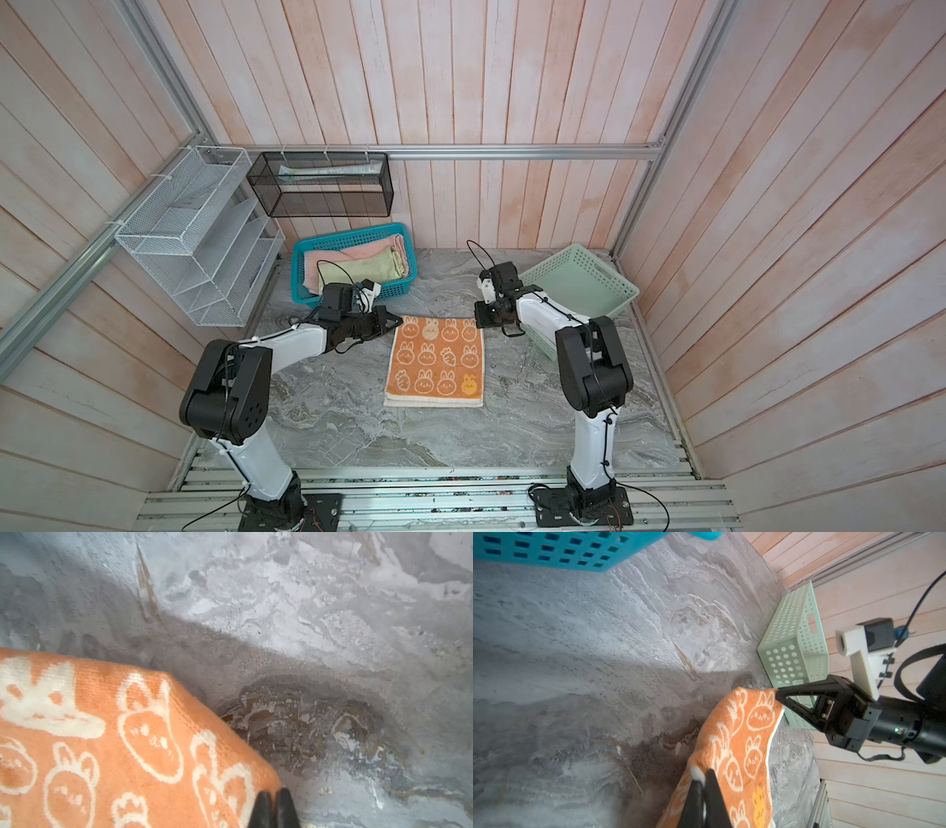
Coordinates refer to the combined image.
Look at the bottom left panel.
range to the orange towel located at (x=93, y=749): 19.1 cm.
closer: the spot at pixel (x=212, y=591) or the spot at pixel (x=374, y=763): The spot at pixel (x=374, y=763).
true distance the spot at pixel (x=9, y=781) to the orange towel located at (x=93, y=749): 9.6 cm.
distance from camera to the spot at pixel (x=350, y=812): 13.7 cm.
